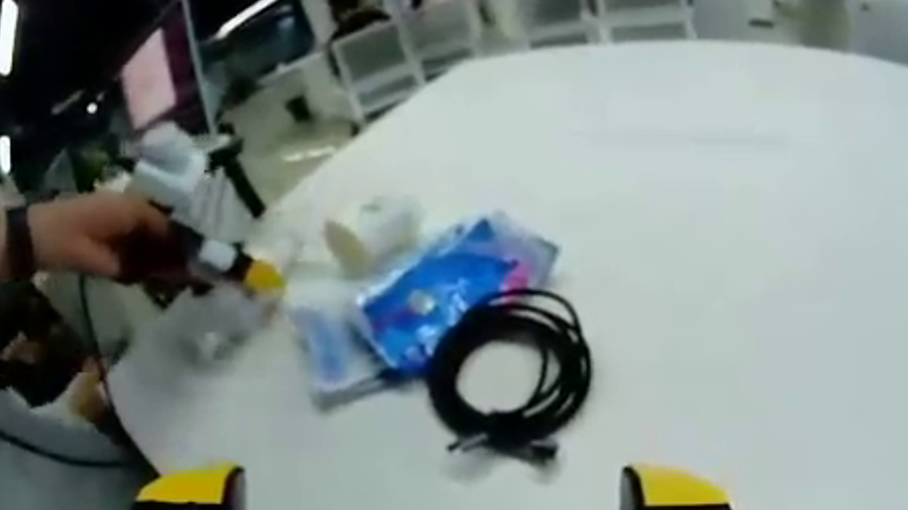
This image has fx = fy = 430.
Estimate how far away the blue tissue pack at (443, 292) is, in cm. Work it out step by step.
Actual size: about 14.9 cm
Opposite edges: (372, 344), (527, 231)
Size in the image = sqrt((527 - 372)^2 + (344 - 231)^2) = 192 px
Depth = focal length * actual size / size in the image = 430 * 14.9 / 192 = 33.4 cm
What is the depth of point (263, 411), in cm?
32.6
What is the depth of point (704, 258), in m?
0.284
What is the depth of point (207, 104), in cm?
51.8
